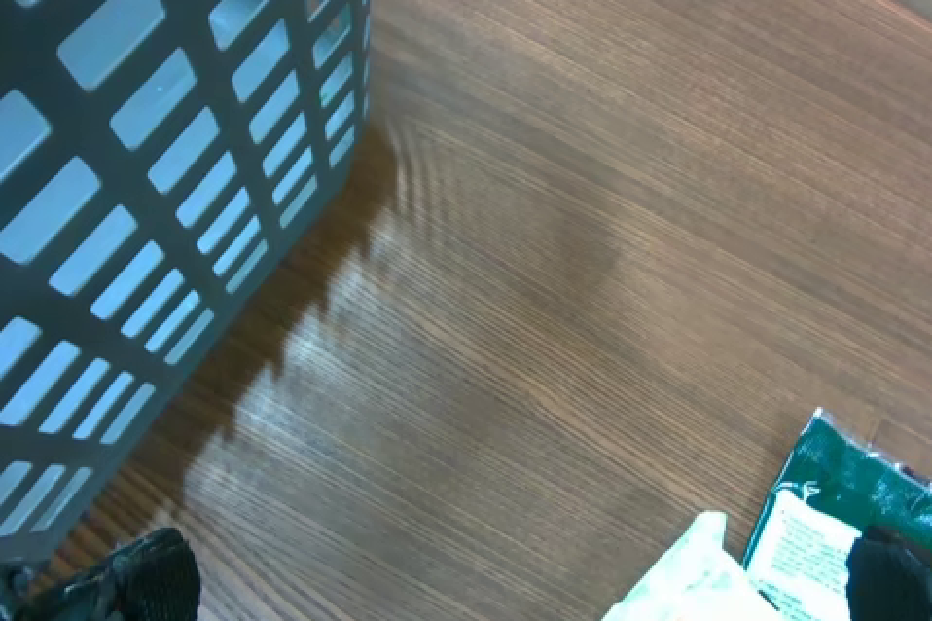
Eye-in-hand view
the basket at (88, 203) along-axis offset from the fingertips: 0.086 m
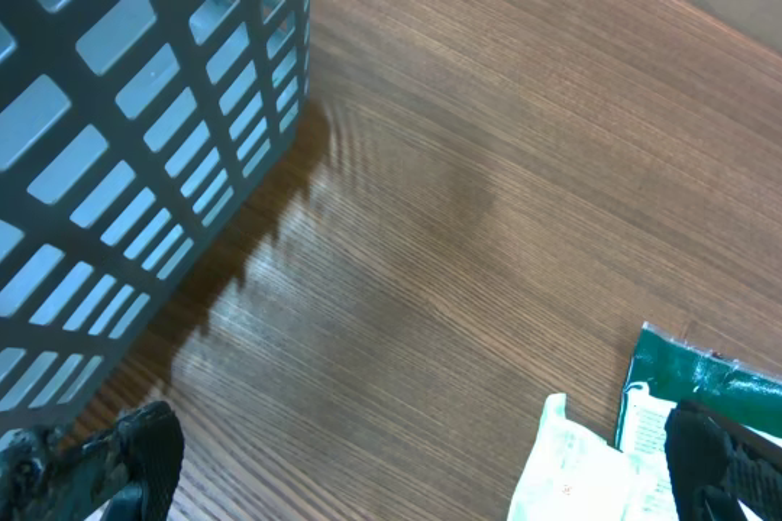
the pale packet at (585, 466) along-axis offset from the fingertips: 0.136 m
